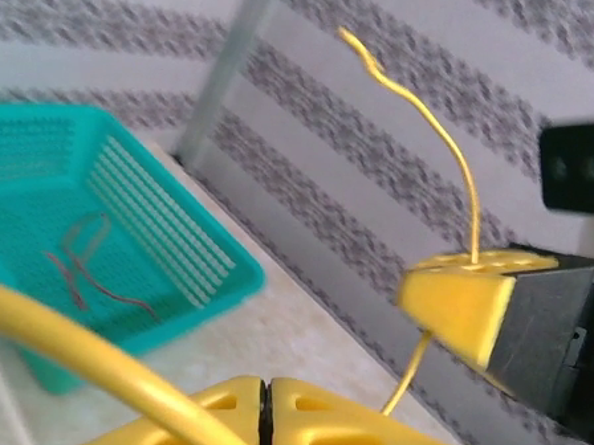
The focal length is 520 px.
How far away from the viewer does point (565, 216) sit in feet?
2.110

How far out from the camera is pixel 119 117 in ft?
2.573

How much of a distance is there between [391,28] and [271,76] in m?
0.211

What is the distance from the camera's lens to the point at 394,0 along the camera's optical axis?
0.704 m

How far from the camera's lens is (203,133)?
3.016 ft

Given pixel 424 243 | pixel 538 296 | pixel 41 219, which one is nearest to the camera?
pixel 538 296

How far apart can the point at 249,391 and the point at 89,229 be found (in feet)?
2.002

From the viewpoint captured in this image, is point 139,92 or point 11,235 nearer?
point 11,235

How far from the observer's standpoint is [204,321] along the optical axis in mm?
492

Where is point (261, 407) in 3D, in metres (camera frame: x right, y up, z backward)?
(-0.005, -0.028, -0.079)

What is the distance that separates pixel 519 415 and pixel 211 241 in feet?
1.550

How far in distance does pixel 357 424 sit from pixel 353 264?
745 mm

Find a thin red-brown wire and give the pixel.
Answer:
[100,288]

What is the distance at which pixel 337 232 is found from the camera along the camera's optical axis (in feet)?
2.690

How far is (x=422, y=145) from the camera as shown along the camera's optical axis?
723 mm

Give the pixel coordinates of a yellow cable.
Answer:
(45, 331)

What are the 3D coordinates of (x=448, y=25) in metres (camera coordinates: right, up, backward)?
(0.193, 0.251, -0.673)

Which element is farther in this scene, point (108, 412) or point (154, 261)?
point (154, 261)

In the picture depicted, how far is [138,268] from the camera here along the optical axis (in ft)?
2.069
